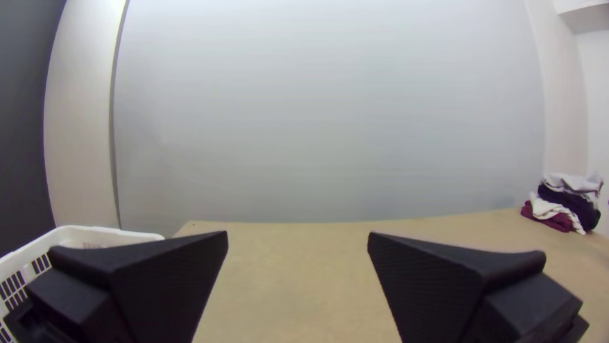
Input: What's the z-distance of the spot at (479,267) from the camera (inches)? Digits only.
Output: 1.8
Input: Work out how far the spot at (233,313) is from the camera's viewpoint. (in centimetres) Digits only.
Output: 21.8
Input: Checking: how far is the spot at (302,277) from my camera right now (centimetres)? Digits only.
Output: 29.6
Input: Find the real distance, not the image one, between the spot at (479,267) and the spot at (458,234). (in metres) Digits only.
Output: 0.465
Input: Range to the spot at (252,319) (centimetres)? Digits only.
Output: 21.2
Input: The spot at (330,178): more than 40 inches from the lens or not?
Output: nope
